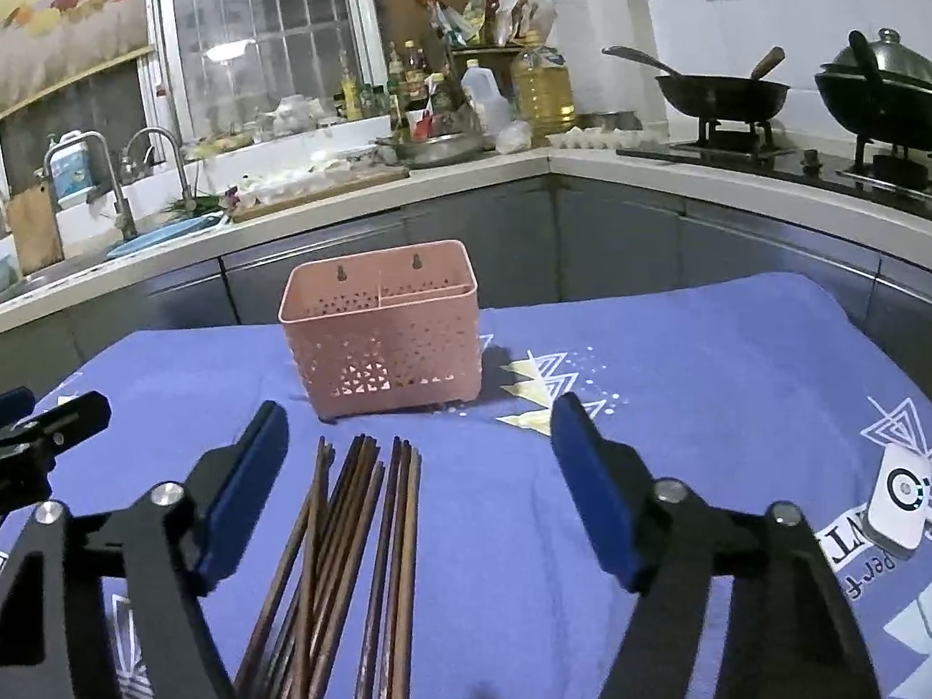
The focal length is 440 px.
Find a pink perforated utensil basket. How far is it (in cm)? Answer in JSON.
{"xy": [380, 330], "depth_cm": 34.6}
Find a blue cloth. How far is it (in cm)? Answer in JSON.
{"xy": [746, 391], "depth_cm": 29.9}
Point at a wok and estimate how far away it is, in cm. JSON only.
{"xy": [699, 97], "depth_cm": 64.1}
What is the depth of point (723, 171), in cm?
57.2
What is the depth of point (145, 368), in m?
0.53
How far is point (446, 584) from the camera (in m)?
0.22
